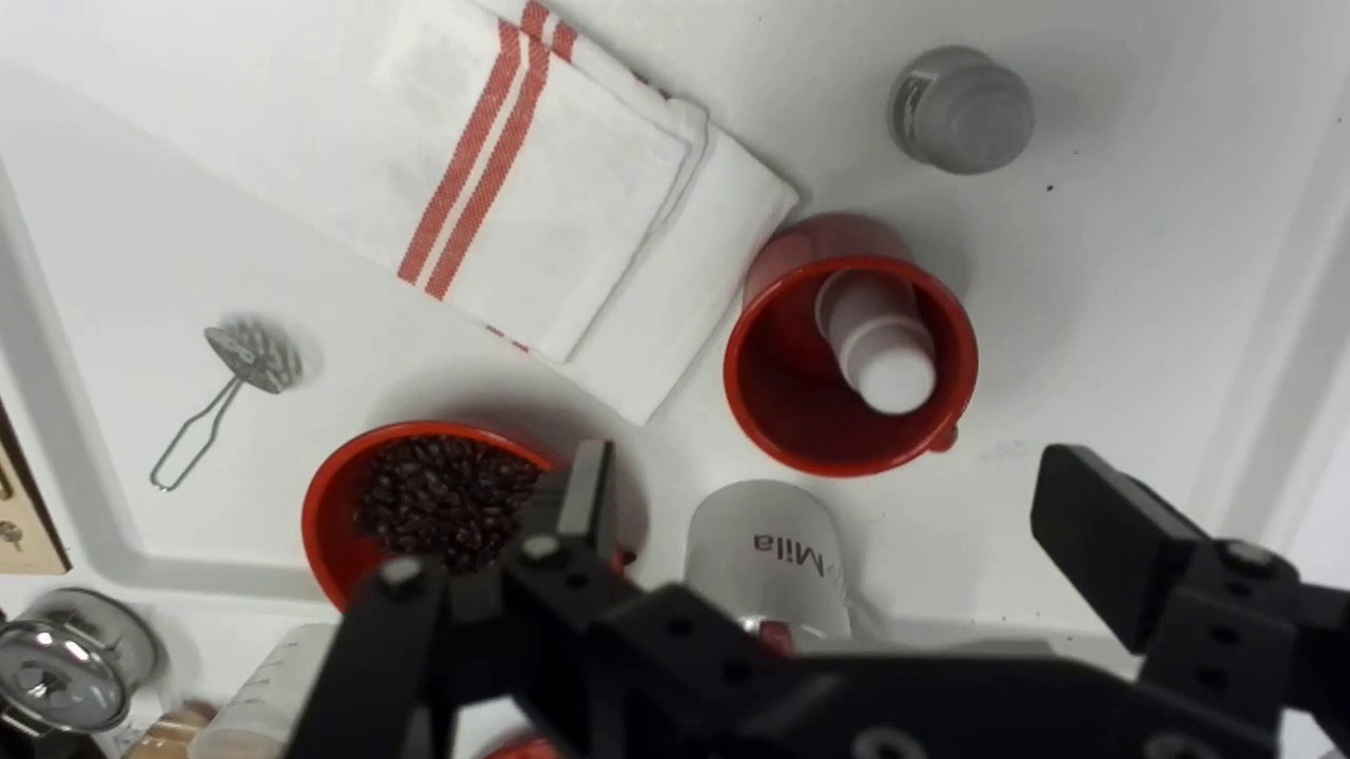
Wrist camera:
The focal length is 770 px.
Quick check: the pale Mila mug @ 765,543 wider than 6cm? Yes.
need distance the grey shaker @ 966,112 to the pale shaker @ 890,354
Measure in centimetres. Around 8.7cm.
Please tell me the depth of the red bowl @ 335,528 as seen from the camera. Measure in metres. 0.405m, roughly.
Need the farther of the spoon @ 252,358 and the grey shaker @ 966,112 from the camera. I think the spoon.
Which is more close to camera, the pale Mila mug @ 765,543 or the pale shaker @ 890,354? the pale shaker
